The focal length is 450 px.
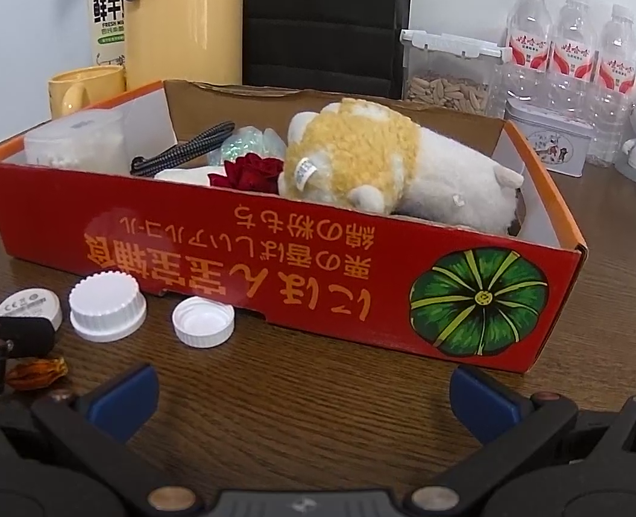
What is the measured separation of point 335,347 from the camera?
0.209 meters

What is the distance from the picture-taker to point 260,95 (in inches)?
15.16

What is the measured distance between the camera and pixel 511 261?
0.167 m

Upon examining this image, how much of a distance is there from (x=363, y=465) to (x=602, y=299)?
0.683ft

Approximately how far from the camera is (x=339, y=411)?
179 millimetres

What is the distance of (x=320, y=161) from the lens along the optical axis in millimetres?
184

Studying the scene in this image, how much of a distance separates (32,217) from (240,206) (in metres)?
0.140

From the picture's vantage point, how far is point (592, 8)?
0.446 metres

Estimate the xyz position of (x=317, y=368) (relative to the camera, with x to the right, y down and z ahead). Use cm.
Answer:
(0.0, 5.0, 19.8)

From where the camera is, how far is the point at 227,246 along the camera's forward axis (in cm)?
19.7

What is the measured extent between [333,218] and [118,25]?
53.1 cm

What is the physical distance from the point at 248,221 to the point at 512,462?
146mm

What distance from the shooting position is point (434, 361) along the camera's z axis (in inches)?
8.05

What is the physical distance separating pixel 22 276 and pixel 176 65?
29.1 cm

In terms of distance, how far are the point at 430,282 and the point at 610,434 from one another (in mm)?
118

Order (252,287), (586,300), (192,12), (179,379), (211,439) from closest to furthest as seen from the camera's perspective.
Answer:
(211,439), (179,379), (252,287), (586,300), (192,12)

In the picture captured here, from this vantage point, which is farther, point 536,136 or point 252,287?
point 536,136

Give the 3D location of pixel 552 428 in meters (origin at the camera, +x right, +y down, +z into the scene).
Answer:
(0.045, 0.032, 0.073)

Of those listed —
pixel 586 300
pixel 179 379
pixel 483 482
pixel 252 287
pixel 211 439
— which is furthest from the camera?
pixel 586 300

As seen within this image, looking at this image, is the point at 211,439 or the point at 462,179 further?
the point at 462,179

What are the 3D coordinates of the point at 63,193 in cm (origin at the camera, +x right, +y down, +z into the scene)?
(-13.2, -3.4, 20.5)

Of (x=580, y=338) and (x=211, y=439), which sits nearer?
(x=211, y=439)

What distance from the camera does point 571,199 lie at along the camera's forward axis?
1.323ft
